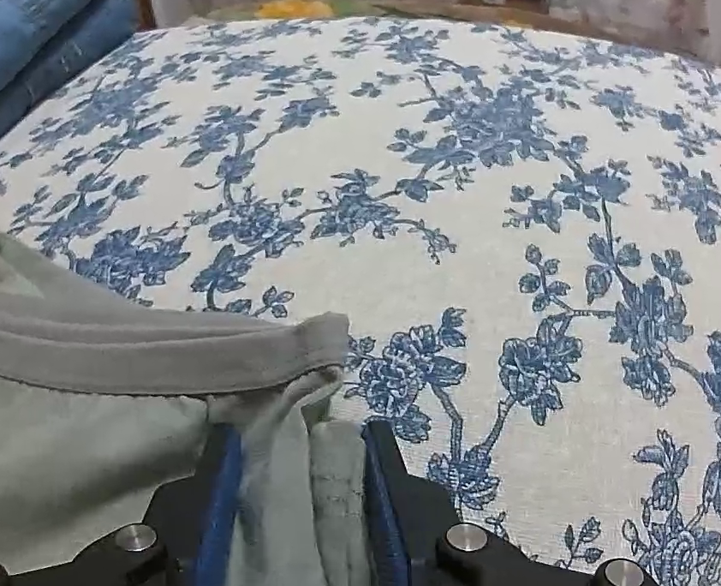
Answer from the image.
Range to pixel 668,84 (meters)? Around 0.278 meters.
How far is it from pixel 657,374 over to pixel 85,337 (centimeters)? 16.6 centimeters
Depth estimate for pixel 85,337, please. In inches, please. Maybe 5.2 inches.
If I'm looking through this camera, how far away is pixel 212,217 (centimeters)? 19.8 centimeters or so.
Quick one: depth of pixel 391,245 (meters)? Close to 0.181 meters.
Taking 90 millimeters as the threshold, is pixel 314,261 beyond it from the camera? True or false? true
